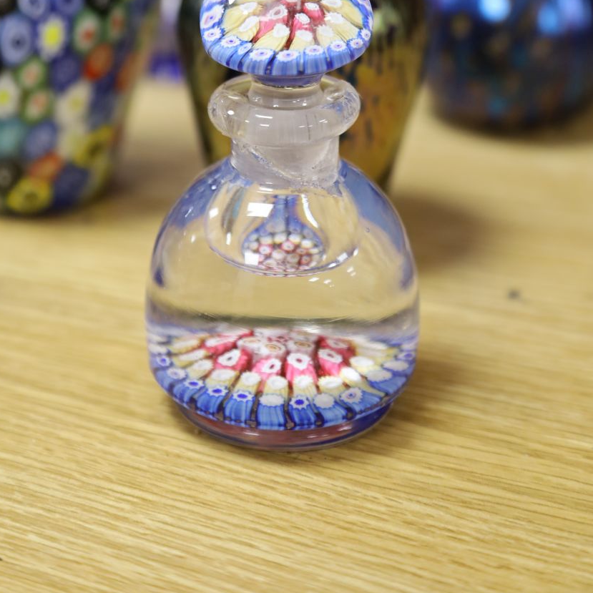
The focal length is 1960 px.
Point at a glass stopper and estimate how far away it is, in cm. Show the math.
Pixel: (284, 16)
Edge pixels: (201, 18), (370, 14)
Apparent size = sqrt((370 - 201)^2 + (18 - 14)^2) = 169 px
Physical size ≈ 4.3 cm
Distance from the camera = focal length * physical size / apparent size = 1960 * 4.3 / 169 = 49.9 cm
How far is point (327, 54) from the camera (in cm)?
49.1
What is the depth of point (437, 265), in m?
0.610
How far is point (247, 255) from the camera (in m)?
0.507
